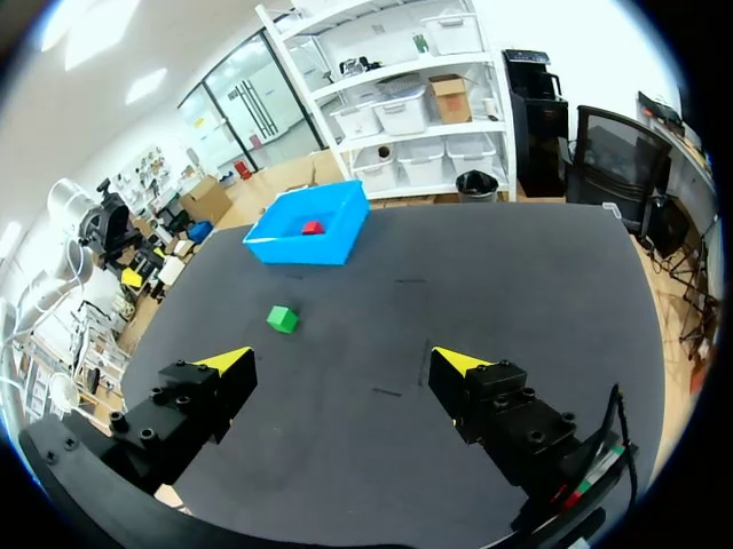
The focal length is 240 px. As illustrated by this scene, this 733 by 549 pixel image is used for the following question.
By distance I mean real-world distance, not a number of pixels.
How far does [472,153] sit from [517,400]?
1.471m

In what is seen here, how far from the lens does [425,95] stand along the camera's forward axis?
3.520 feet

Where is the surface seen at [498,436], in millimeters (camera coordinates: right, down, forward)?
(48, 55, 54)

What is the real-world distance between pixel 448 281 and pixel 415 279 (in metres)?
0.048

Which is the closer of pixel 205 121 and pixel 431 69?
pixel 431 69

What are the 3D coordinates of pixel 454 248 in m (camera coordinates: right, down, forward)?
(0.153, -0.028, 0.346)

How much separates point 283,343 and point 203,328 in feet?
0.801

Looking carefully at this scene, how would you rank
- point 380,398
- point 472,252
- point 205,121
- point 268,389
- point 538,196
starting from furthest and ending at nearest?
point 205,121 > point 538,196 > point 472,252 > point 268,389 > point 380,398

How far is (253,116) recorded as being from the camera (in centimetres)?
315.4

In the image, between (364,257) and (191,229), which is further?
(191,229)

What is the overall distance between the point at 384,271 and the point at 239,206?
318.8cm

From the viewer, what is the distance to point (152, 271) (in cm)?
271.4

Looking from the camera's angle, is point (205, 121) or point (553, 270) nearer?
point (553, 270)

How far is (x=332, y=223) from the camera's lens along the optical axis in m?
0.385

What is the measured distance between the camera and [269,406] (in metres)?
0.281

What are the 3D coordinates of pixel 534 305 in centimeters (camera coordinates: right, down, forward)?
(22.1, 4.7, 23.3)

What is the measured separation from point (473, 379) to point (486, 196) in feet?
4.242

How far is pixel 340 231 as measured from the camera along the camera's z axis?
15.87 inches

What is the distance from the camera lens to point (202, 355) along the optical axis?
0.394 m

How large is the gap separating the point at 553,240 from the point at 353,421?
1.219ft

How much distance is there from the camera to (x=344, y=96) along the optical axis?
1.560m

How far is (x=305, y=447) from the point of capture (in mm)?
226

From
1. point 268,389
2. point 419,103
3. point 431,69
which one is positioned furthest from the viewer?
point 431,69
